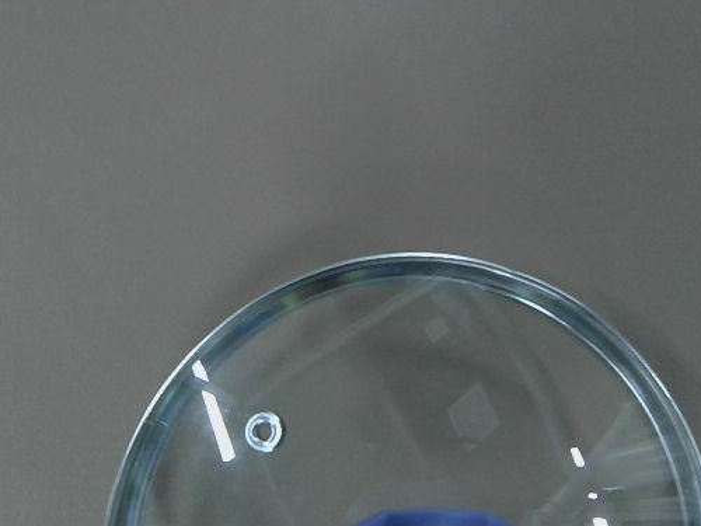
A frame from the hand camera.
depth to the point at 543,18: 0.225 m
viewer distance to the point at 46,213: 0.216 m
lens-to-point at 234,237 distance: 0.218 m
